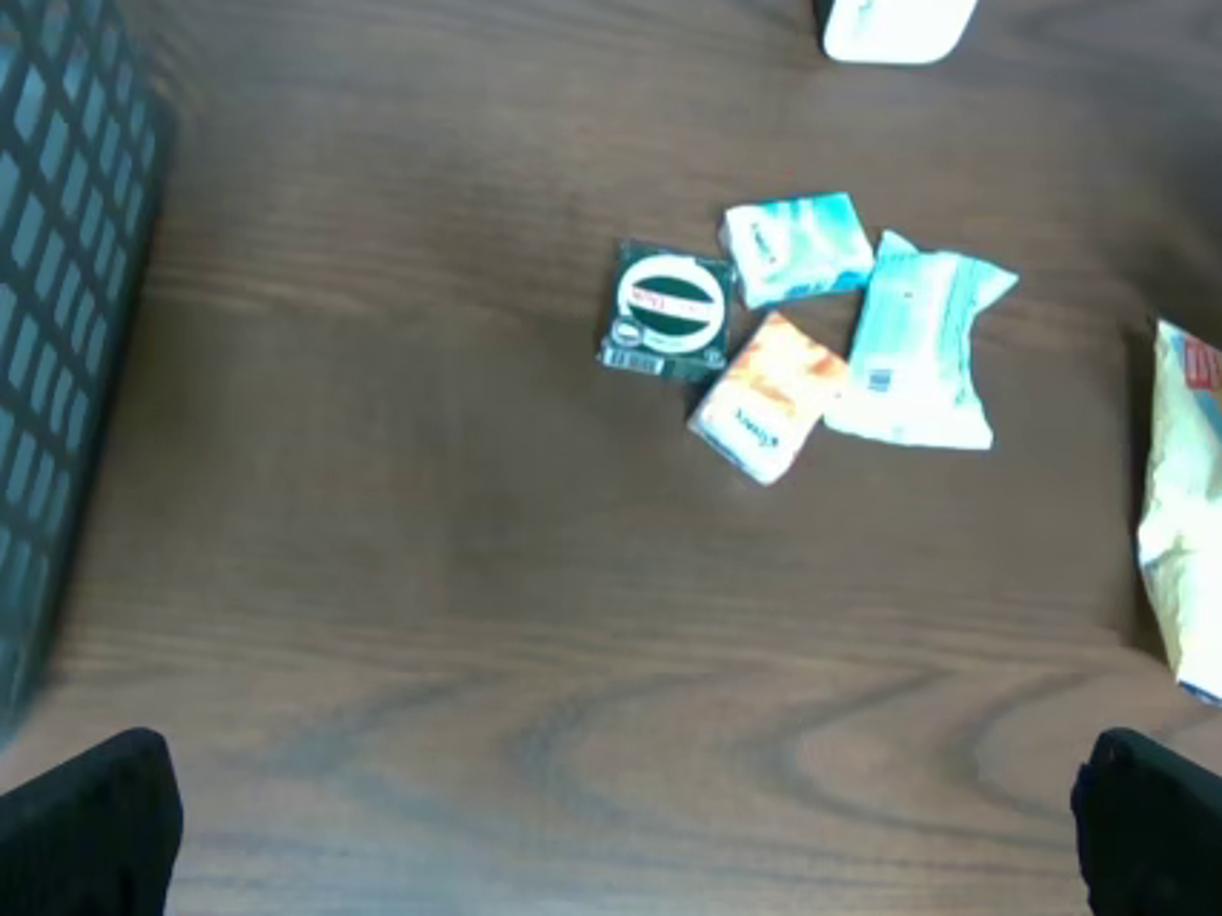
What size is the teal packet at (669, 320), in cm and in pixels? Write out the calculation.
Real size ≈ 6.7 cm
Opposite edges: (659, 376), (683, 253)
Apparent size = √((683 − 659)² + (376 − 253)²) = 125 px
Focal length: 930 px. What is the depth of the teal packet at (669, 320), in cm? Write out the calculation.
Depth = focal length × real size / apparent size = 930 × 6.7 / 125 = 49.8 cm
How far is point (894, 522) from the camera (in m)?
0.482
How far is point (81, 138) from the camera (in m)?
0.357
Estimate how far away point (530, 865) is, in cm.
40.4
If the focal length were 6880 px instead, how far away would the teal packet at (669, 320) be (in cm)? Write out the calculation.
Depth = focal length × real size / apparent size = 6880 × 6.7 / 125 = 368.8 cm
